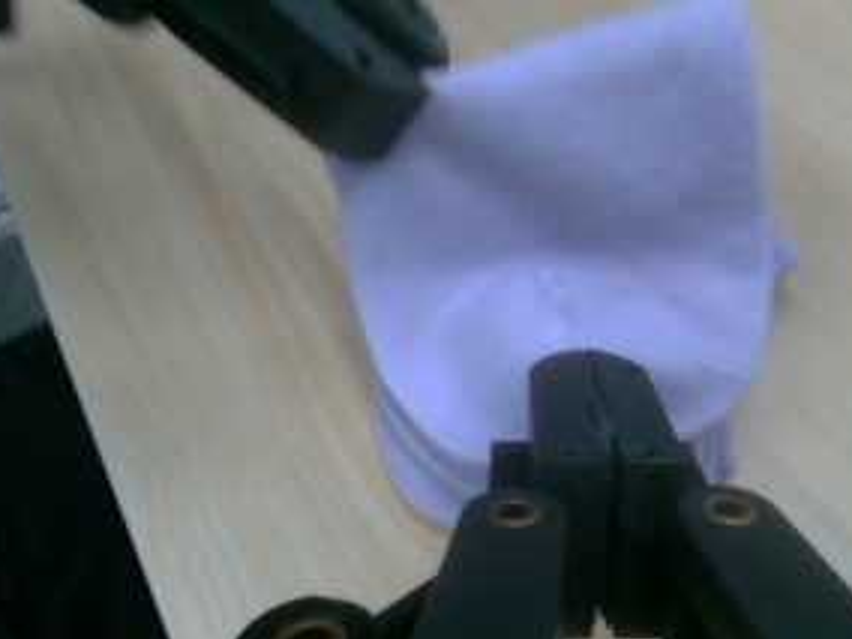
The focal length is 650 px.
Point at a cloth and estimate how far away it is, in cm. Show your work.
Position in the image: (559, 226)
Edges: (356, 296), (774, 227)
Apparent size = √((774 - 356)² + (296 - 227)²) = 424 px
Real size ≈ 6.9 cm
Distance = focal length × real size / apparent size = 650 × 6.9 / 424 = 10.6 cm
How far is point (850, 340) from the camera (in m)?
0.145
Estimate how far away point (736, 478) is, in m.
0.134
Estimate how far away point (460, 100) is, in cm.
11.1
